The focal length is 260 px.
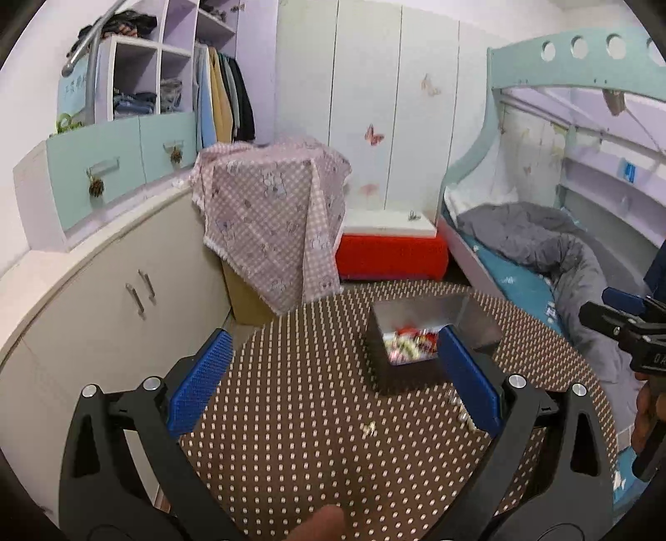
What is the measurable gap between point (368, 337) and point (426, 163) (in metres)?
1.493

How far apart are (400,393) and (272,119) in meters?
1.505

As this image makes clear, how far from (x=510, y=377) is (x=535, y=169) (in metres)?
2.120

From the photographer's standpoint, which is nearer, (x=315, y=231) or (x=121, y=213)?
(x=121, y=213)

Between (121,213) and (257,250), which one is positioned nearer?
(121,213)

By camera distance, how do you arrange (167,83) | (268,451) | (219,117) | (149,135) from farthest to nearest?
(219,117)
(167,83)
(149,135)
(268,451)

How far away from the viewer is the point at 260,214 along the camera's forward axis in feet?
3.051

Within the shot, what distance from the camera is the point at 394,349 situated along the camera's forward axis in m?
0.301

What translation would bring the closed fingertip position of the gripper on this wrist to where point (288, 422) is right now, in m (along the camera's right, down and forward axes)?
(-0.046, 0.132, 0.089)

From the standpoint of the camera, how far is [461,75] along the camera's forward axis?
1182 mm

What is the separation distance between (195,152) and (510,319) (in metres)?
1.182

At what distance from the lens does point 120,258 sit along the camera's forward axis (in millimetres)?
484

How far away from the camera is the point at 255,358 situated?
28.9cm

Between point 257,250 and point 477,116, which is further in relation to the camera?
point 477,116

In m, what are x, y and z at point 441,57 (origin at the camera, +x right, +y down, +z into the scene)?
(0.663, -1.250, 1.134)

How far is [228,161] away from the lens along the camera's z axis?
33.88 inches

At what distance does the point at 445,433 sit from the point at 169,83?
1272mm

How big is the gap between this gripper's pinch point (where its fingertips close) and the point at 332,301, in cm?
26.4

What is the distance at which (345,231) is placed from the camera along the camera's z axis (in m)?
1.430

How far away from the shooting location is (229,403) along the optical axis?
9.08 inches

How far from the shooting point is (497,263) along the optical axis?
104.0 cm

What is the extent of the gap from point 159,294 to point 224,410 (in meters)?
0.605

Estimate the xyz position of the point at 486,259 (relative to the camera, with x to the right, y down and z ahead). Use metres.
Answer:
(0.721, 0.010, 1.069)

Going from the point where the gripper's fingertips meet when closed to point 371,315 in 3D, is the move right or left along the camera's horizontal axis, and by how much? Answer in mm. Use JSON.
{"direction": "right", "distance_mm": 42}

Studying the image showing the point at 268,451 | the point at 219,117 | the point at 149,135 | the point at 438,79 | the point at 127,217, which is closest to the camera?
the point at 268,451

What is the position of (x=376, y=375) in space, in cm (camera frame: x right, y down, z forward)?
(4.7, 13.4, 26.9)

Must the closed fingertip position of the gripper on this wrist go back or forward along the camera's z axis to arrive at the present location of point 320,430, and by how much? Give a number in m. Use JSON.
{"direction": "forward", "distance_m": 0.082}
